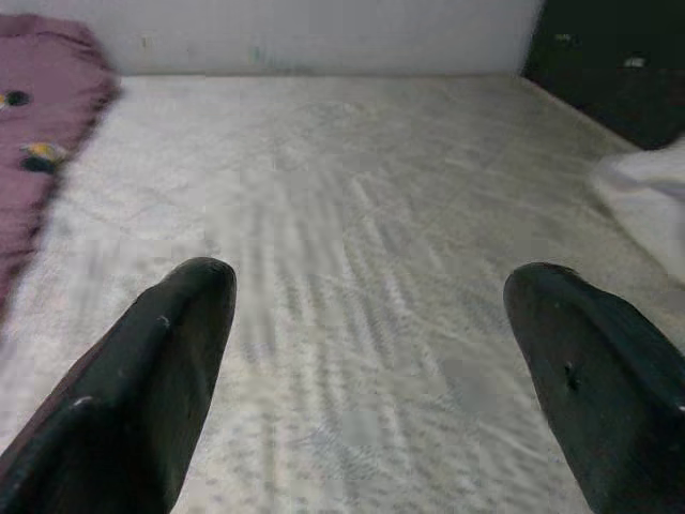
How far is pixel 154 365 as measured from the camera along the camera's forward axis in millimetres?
63

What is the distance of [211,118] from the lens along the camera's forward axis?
99.7 cm

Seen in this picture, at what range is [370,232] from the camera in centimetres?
69.4

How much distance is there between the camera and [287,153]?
0.886 meters

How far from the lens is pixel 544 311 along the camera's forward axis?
0.284 ft

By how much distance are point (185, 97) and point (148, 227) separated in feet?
1.797

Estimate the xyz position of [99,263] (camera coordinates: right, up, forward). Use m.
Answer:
(-0.345, -0.008, 0.602)

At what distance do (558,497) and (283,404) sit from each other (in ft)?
0.896

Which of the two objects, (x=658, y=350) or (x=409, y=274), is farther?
(x=409, y=274)

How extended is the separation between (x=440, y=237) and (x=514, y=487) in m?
0.386

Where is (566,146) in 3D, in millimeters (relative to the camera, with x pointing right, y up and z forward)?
(514, 261, 1011)

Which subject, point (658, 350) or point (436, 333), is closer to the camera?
point (658, 350)

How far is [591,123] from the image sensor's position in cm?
112.7

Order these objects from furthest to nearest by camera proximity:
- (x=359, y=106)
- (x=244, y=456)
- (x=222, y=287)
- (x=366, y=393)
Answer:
1. (x=359, y=106)
2. (x=366, y=393)
3. (x=244, y=456)
4. (x=222, y=287)

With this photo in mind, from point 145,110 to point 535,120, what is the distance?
0.967 m

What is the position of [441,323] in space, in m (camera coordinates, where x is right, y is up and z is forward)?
(0.120, -0.084, 0.551)

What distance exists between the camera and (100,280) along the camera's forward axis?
1.897 feet

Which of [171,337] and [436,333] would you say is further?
[436,333]

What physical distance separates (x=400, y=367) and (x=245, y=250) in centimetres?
29.0

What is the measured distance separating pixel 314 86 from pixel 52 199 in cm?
74.6

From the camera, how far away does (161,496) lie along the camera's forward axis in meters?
0.070

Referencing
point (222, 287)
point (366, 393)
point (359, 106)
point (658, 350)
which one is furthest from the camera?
point (359, 106)

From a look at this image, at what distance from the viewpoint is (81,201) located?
71.4cm
